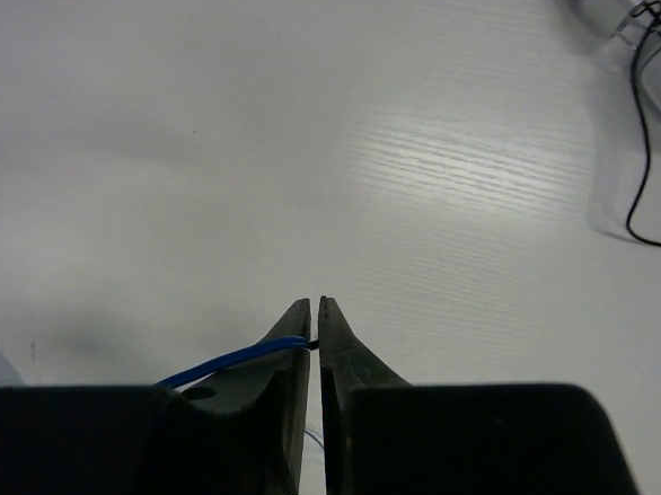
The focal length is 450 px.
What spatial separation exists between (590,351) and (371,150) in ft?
0.61

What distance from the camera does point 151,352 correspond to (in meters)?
0.29

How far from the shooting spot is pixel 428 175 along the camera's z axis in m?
0.28

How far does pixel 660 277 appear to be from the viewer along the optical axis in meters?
0.27

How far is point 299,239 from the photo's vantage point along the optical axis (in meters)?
0.28

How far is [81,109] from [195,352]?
17.7 cm

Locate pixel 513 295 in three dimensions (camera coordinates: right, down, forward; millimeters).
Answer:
(114, 30, 276)

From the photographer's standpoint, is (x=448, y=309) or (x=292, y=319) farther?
(x=448, y=309)

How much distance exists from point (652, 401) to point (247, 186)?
11.27 inches

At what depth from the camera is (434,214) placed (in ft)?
0.92

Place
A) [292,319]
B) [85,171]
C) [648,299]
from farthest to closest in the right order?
[85,171], [648,299], [292,319]

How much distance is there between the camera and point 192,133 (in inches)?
11.37

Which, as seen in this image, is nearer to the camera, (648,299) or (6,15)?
(648,299)

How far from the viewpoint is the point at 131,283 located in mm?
291

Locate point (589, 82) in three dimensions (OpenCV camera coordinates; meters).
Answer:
(0.160, -0.102, 0.274)

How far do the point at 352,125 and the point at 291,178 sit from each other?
0.05 m

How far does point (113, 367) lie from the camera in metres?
0.29
